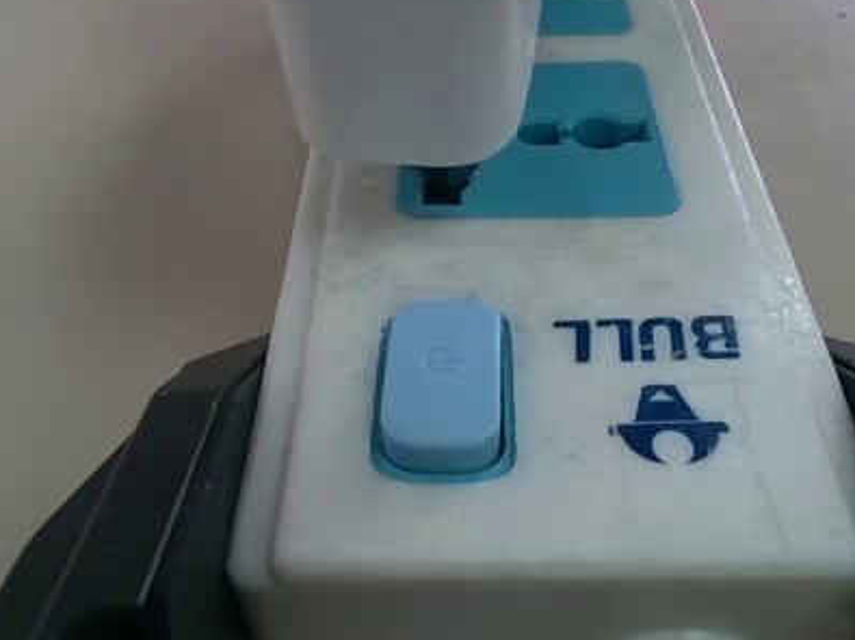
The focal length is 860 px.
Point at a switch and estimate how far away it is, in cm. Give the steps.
Pixel: (444, 392)
Edges: (377, 388), (509, 388)
Apparent span = 509 - 377 = 132 px
Actual span: about 1.2 cm
Distance = focal length * actual span / apparent span = 860 * 1.2 / 132 = 7.8 cm
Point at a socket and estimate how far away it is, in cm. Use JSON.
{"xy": [546, 145], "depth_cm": 11.0}
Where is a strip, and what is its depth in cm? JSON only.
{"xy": [555, 429], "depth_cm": 7.8}
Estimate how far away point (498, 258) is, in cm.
9.7
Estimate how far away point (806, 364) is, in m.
0.084
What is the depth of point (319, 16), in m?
0.073
